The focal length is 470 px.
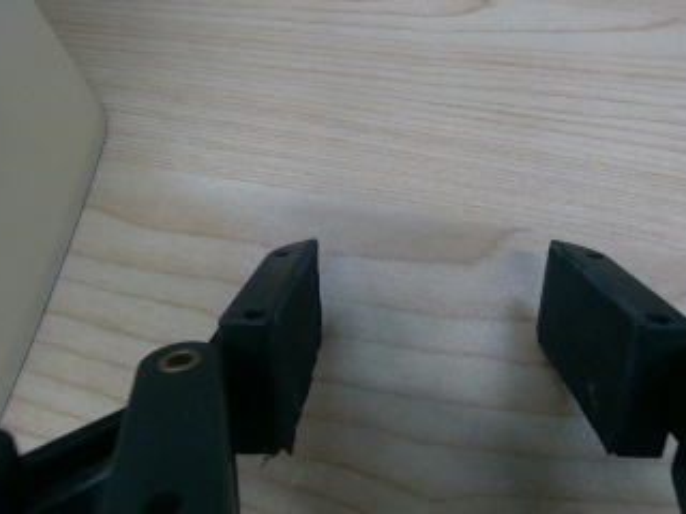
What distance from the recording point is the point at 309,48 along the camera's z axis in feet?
0.528

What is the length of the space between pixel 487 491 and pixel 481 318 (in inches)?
1.47

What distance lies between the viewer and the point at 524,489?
0.091 meters

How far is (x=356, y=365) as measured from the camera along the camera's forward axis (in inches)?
4.21

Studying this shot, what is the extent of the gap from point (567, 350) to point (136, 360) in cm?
9.5

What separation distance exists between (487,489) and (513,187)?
3.02 inches

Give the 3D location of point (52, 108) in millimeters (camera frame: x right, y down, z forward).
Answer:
(-73, -38, 125)

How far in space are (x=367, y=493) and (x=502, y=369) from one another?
3.9 centimetres

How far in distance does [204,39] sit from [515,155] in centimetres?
11.5

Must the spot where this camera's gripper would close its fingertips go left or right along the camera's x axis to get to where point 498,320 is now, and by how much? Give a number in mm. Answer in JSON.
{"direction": "right", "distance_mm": 18}

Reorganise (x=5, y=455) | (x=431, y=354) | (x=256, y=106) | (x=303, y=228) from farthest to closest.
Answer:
1. (x=256, y=106)
2. (x=303, y=228)
3. (x=431, y=354)
4. (x=5, y=455)

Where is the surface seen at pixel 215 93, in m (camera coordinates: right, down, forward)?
(-0.041, -0.053, 0.155)

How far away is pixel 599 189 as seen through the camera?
0.401 ft

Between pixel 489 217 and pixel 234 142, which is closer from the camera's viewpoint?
pixel 489 217

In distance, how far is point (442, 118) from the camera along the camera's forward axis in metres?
0.140

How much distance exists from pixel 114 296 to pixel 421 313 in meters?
0.077

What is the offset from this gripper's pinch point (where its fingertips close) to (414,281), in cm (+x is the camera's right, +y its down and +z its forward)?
(-0.1, 0.0, 0.4)

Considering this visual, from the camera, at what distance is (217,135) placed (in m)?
0.146

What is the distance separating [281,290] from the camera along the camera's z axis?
0.076 metres

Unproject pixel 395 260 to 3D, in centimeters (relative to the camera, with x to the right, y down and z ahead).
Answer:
(1.4, 0.1, 11.9)

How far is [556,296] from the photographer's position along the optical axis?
8.4 centimetres

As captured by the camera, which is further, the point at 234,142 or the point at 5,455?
the point at 234,142

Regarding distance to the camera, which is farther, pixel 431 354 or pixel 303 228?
pixel 303 228

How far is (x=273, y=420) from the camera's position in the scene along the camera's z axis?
71mm

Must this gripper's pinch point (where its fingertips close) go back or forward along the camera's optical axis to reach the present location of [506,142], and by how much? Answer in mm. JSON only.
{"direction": "forward", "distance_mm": 22}

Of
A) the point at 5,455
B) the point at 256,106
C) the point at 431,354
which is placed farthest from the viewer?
the point at 256,106

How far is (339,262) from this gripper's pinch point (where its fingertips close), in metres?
0.022
